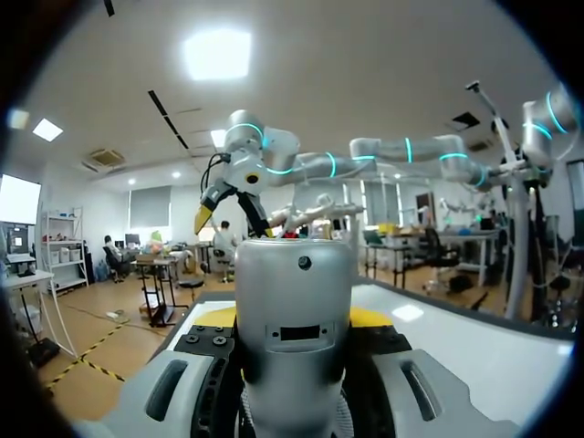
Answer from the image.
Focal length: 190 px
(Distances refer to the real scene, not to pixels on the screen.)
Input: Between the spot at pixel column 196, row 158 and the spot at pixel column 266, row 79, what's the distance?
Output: 8.1 feet
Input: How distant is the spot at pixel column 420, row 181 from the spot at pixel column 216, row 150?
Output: 18.5 feet
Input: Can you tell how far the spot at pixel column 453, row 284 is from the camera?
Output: 6.7 feet
